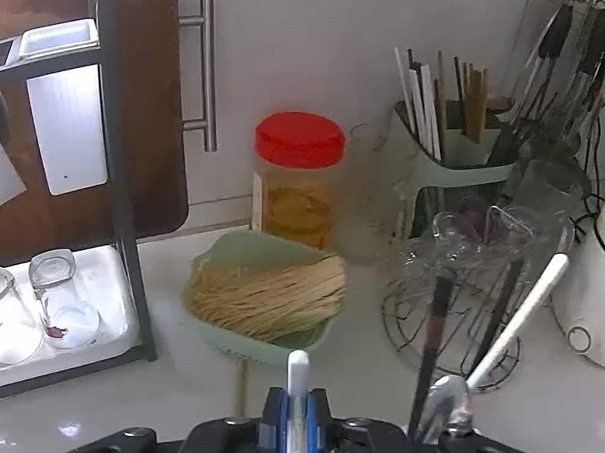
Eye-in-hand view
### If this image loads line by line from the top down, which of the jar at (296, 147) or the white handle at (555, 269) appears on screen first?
the jar

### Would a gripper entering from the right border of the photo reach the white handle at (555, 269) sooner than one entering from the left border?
yes

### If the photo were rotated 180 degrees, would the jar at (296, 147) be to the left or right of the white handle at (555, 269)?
right

